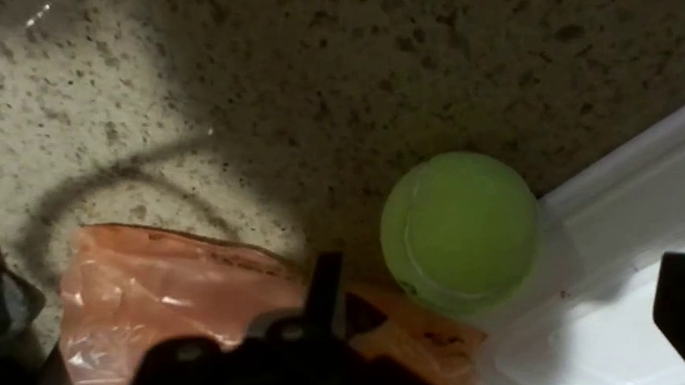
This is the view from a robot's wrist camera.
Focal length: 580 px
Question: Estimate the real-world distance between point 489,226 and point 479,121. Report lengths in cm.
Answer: 4.7 centimetres

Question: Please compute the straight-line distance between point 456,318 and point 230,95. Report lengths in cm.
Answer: 17.6 centimetres

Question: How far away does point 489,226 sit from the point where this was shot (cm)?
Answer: 22.2 centimetres

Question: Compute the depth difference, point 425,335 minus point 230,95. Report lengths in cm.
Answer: 7.0 centimetres

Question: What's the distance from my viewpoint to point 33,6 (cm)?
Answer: 22.5 centimetres

